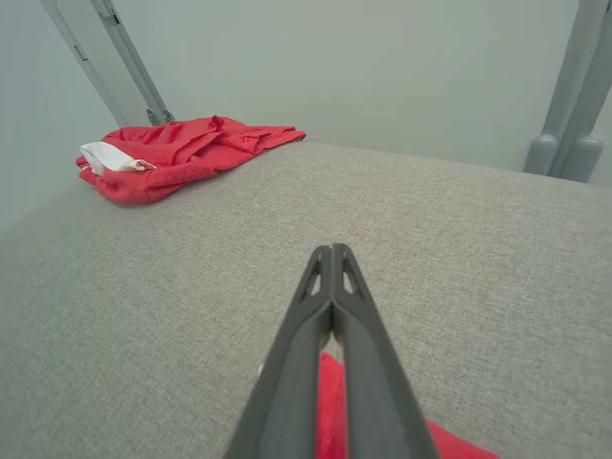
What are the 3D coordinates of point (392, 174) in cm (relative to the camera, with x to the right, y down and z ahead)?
(8.2, -5.1, 29.2)

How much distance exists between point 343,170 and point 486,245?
151 millimetres

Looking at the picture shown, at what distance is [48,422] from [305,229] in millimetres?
205

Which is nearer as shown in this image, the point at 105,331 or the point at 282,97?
the point at 105,331

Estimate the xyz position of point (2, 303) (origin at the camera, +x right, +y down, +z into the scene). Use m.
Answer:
(-0.267, 0.065, 0.276)

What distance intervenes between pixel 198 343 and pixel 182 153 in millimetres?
222

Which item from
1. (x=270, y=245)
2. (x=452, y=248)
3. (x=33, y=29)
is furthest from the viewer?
(x=33, y=29)

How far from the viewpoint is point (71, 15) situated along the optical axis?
2.185 feet

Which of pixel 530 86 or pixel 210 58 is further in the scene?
pixel 210 58

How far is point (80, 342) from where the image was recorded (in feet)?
0.738

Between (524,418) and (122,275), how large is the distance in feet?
0.935

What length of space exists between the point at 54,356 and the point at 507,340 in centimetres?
29.2

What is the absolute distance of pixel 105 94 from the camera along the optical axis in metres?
0.748

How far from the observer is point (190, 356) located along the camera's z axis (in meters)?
0.196

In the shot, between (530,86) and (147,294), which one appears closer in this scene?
(147,294)

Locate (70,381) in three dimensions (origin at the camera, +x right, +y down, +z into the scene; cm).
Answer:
(-15.3, 9.9, 20.5)

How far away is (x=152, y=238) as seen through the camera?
289 mm

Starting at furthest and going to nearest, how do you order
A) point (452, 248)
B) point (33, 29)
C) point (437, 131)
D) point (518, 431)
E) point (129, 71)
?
point (129, 71)
point (33, 29)
point (437, 131)
point (452, 248)
point (518, 431)

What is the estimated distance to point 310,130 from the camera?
0.667 meters

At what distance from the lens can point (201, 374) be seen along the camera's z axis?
0.187 meters

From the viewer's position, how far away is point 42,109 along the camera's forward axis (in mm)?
653

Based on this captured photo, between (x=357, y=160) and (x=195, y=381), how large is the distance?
24.5 cm

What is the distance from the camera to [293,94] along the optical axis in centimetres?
63.0
